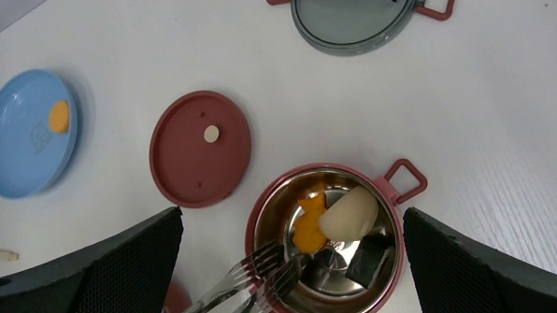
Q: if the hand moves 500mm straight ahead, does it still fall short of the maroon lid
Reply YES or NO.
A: NO
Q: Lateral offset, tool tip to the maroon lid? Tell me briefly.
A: Close to 117mm left.
